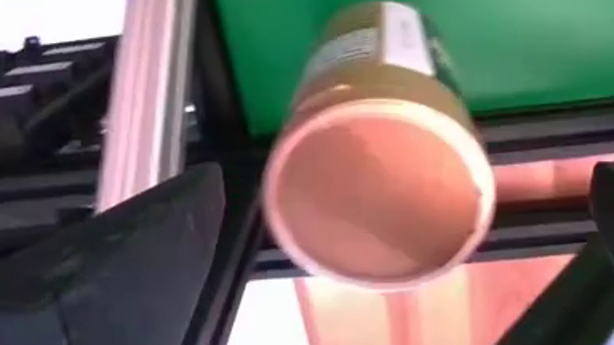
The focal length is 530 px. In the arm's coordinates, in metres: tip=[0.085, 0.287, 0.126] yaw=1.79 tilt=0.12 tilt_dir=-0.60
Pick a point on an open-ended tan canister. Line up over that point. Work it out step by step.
Open-ended tan canister: pixel (373, 152)
Going straight down, the gripper lands at: (417, 148)
Gap right in the image ≈ -0.011 m
Gap up in the image ≈ -0.002 m
Image right, in the arm's axes = (cos(yaw), sin(yaw)) = (cos(1.79), sin(1.79)) = (-0.217, 0.976)
Image up, in the arm's axes = (-sin(yaw), cos(yaw)) = (-0.976, -0.217)
Move = gap right × image right + gap up × image up = -0.011 × (-0.217, 0.976) + (-0.002) × (-0.976, -0.217) = (0.004, -0.010) m
Target = tip + move = (0.085, 0.287) + (0.004, -0.010) = (0.089, 0.277) m
Distance to move = √(0.004² + (-0.010)²) = 0.011 m
Lined up to begin with (within 0.02 m)? 0.011 < 0.02, so yes
